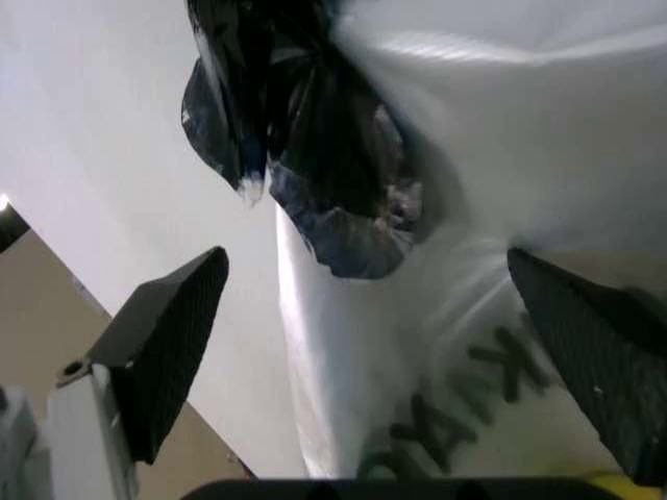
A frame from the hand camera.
(1) Estimate the camera's range to pixel (356, 248).
[a] 19.4 cm [b] 13.2 cm [c] 28.5 cm
Solution: b
(2) In terms of distance from the camera, does pixel (316, 334) exceed pixel (157, 310)?
[a] Yes [b] No
Solution: a
(3) How far into the scene is pixel (412, 431), counting from the camera?
[a] 31.0 cm [b] 16.5 cm
Solution: b
